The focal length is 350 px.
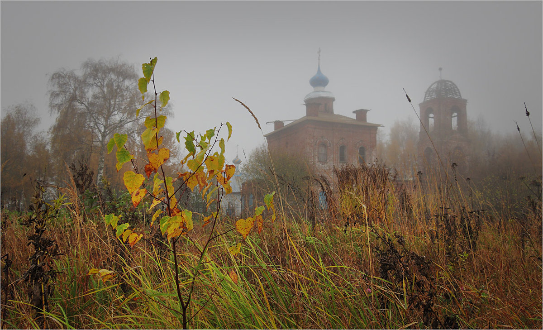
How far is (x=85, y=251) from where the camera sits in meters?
3.02

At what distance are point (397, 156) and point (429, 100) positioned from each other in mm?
5787

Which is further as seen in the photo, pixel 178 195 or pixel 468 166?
pixel 468 166

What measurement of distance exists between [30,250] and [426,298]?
3.20m

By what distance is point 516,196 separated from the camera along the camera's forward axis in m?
9.14

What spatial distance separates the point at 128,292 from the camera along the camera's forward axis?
7.95 ft

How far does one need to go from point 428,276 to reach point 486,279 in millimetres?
958

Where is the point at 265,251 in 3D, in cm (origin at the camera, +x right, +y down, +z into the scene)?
(-4, 65, 264)

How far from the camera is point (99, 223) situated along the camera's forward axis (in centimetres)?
394

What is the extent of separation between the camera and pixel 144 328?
5.61ft

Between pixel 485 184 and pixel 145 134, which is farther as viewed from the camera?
pixel 485 184

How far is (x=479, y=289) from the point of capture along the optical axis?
91.7 inches

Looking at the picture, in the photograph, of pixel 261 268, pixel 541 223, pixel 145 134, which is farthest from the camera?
pixel 541 223

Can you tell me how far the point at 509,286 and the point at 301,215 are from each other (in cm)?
189

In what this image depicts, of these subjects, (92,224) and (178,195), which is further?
(178,195)

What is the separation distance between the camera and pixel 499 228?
4531mm

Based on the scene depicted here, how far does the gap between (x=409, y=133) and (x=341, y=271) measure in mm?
35207

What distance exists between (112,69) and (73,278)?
17.7m

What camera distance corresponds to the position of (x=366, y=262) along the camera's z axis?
2.44 meters

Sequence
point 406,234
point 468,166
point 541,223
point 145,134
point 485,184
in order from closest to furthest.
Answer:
point 145,134 → point 406,234 → point 541,223 → point 485,184 → point 468,166

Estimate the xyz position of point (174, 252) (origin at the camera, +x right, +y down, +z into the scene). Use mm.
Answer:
(-360, 325, 1300)

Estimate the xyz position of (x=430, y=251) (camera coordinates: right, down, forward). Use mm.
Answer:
(1273, 694, 2803)

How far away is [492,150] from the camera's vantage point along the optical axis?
16969 millimetres
